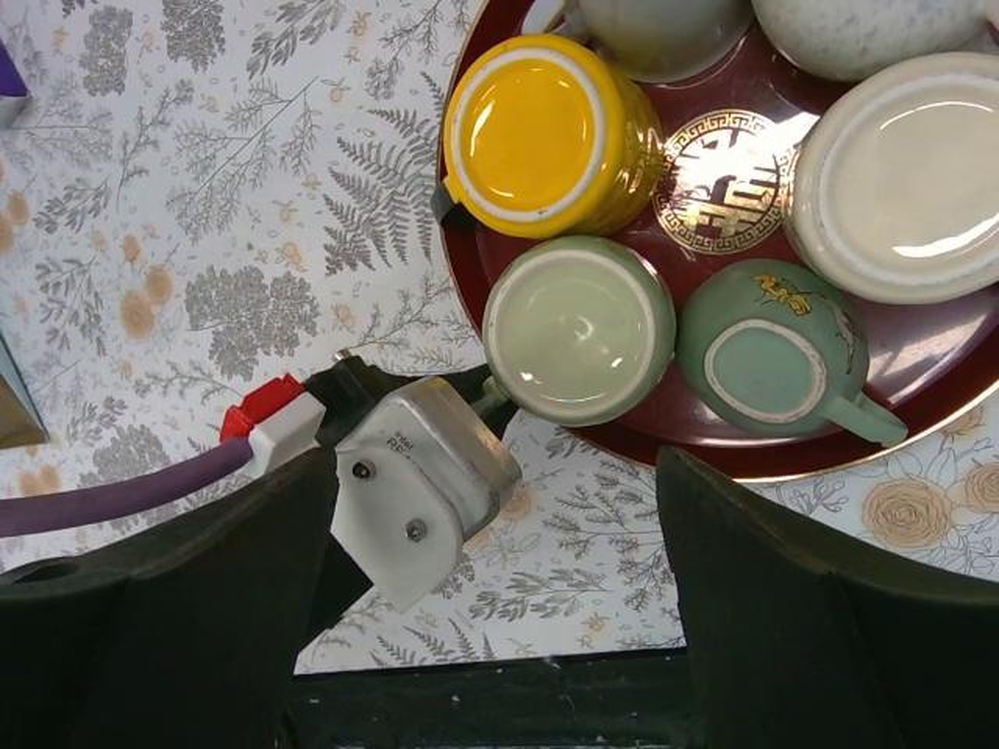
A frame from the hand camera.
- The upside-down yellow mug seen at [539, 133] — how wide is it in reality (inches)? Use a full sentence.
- A grasp on the upside-down yellow mug seen at [539, 133] requires a jaw opening of about 4.2 inches.
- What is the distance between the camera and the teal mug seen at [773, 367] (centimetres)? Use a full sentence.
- The teal mug seen at [773, 367] sits 26.2 centimetres from the camera.
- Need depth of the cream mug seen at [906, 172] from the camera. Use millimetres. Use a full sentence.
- The range from the camera to the cream mug seen at [906, 172] is 208 millimetres.
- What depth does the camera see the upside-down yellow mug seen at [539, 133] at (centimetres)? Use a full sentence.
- The upside-down yellow mug seen at [539, 133] is at a depth of 25.4 centimetres.
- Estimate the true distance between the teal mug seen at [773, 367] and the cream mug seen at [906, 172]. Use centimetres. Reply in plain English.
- Straight-line distance, the teal mug seen at [773, 367] to the cream mug seen at [906, 172]: 8.8 centimetres.
